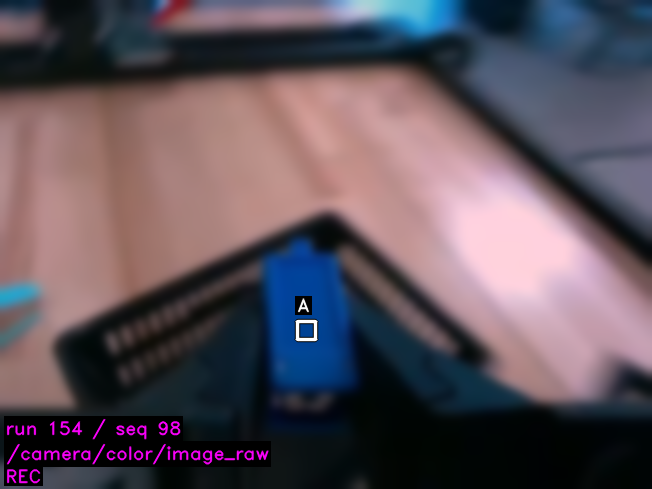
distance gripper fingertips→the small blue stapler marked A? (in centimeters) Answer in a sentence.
The small blue stapler marked A lies roughly 2.0 cm from the fingertips.

